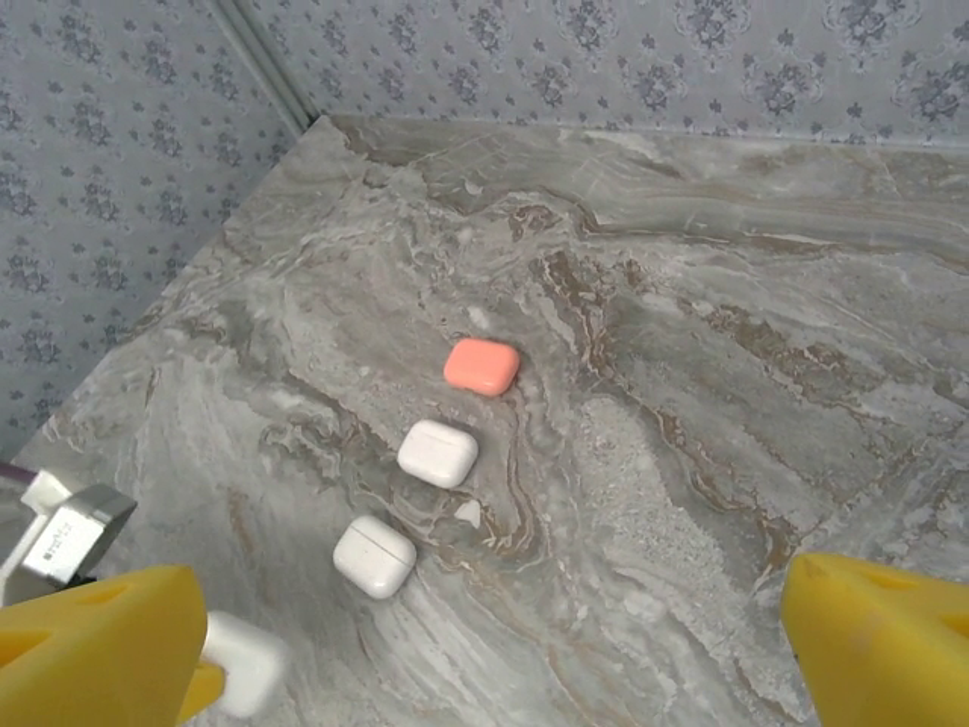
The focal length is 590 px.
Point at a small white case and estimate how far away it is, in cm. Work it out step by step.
Pixel: (439, 453)
Opposite edges: (424, 480), (450, 427)
Apparent size = sqrt((450 - 424)**2 + (480 - 427)**2) = 59 px
True size ~ 4.3 cm
Depth = focal length * true size / apparent size = 590 * 4.3 / 59 = 43.0 cm
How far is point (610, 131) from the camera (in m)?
0.609
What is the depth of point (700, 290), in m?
0.463
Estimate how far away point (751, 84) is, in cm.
51.8
